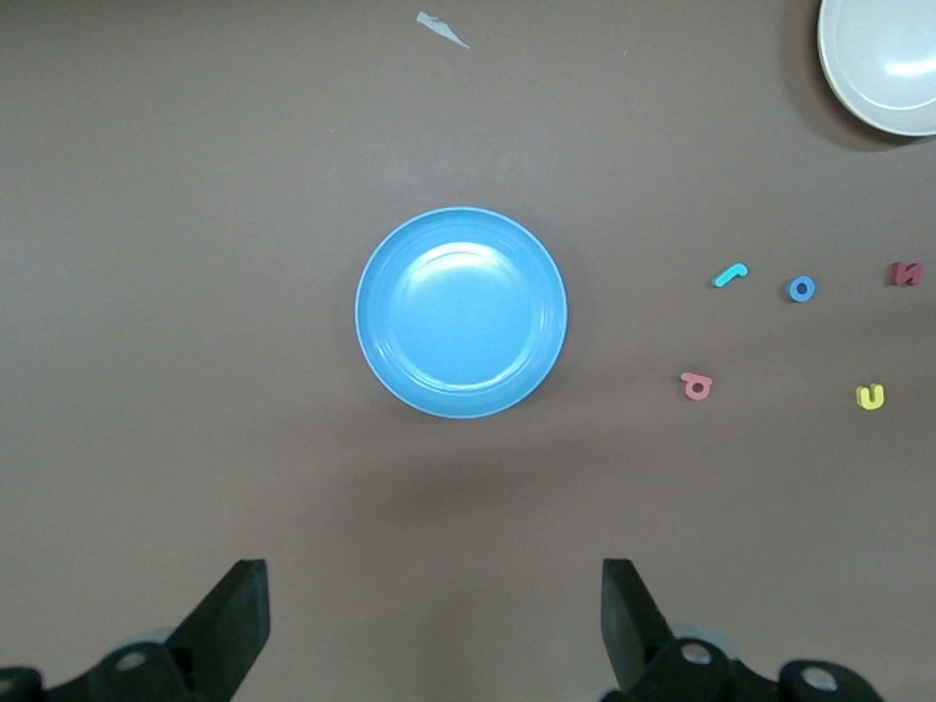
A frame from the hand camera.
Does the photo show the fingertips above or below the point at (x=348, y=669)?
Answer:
Above.
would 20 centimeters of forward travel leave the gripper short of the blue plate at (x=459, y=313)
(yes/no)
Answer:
Yes.
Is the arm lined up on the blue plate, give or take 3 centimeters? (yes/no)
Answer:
No.
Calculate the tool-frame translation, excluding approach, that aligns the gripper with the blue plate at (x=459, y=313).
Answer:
Left by 0.2 centimeters, up by 7.0 centimeters.
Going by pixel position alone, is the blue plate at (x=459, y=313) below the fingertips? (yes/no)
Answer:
No.
